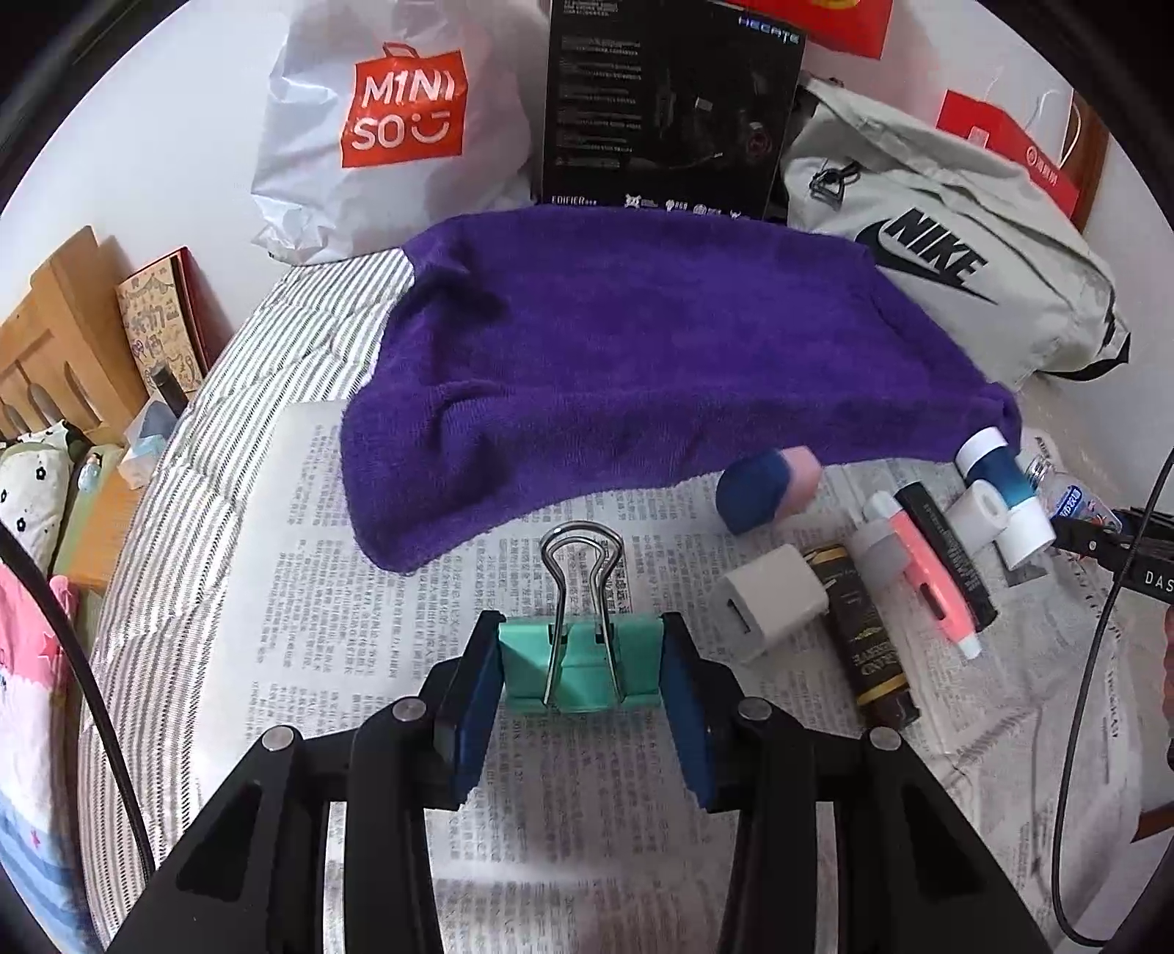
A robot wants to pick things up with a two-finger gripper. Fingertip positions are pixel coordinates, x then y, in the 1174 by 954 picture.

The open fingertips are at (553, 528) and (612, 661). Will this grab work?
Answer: No

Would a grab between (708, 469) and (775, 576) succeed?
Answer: No

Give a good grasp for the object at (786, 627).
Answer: [[729, 547], [798, 672]]

